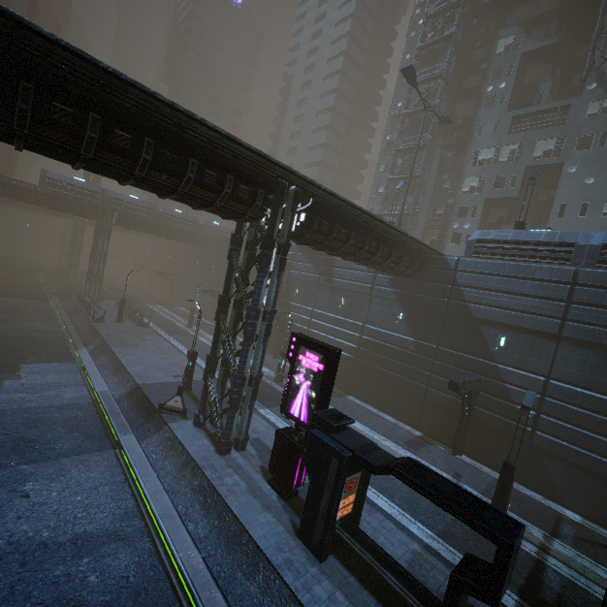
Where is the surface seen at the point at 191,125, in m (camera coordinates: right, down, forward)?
(-3.48, -5.51, 9.59)

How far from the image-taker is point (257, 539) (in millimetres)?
9697

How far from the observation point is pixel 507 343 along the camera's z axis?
18.1m

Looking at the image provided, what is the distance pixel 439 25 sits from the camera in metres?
36.2

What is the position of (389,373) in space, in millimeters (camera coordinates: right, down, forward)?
(6327, 5196, 22961)

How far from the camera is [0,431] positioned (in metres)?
13.5

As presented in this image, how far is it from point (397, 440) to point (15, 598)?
17.1 meters

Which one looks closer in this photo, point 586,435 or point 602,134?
point 586,435

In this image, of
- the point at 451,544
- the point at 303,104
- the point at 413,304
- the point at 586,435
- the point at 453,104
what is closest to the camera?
the point at 451,544

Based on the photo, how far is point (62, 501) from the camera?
1076 centimetres

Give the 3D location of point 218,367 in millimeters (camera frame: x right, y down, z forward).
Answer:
(-6828, 5183, 24913)

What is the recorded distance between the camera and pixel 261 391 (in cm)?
2199

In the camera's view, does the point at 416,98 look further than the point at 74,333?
Yes

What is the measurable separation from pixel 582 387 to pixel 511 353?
3.32 m

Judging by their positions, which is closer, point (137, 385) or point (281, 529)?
point (281, 529)

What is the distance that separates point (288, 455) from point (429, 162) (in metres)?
36.5

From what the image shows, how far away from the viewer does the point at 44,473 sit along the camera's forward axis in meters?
11.8

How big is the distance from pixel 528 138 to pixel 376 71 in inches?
1472

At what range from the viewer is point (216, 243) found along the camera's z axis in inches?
1747

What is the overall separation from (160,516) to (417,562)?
8547 millimetres

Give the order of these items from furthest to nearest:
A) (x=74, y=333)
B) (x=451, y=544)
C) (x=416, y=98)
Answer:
(x=416, y=98) → (x=74, y=333) → (x=451, y=544)

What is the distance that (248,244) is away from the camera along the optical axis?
50.3ft

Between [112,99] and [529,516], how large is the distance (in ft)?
73.0
